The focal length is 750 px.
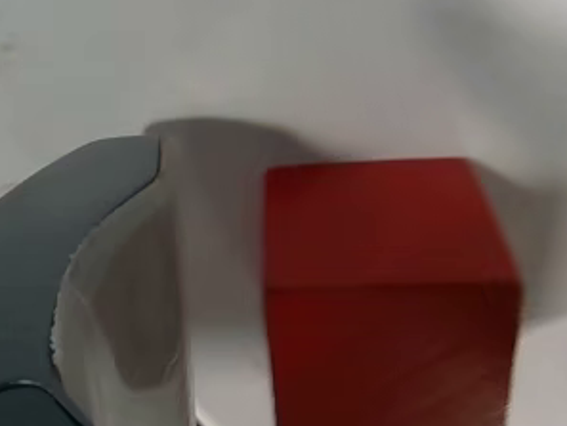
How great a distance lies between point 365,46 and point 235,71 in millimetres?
24

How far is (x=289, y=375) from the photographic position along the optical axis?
126 mm

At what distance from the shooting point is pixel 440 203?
0.138 meters

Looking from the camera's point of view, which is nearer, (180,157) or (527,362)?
(180,157)

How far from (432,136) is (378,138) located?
10 mm

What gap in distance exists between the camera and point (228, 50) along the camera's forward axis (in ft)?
0.459

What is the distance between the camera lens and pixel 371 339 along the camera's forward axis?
123mm

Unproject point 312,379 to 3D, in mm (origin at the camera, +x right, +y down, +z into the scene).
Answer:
(4, 28, 126)

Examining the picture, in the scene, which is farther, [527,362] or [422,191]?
[527,362]

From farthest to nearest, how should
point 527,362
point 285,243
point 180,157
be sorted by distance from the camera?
point 527,362 → point 180,157 → point 285,243

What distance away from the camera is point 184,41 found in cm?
13.9

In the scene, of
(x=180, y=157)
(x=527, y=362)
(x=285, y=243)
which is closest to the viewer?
(x=285, y=243)

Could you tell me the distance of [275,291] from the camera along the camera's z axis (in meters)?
0.119

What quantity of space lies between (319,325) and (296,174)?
38mm

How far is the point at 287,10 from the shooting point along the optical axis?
0.446 ft

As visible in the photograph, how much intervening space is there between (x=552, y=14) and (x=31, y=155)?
102 mm

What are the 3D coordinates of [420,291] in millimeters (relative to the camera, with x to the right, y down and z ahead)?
(21, 12, 119)

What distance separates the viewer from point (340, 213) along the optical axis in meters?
0.135

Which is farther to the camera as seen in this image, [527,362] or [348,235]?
[527,362]

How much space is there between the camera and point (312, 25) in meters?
0.138

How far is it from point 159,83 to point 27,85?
2.7 centimetres

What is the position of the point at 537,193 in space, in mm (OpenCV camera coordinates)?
(50, -4, 157)

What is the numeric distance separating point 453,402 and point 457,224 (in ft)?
0.098
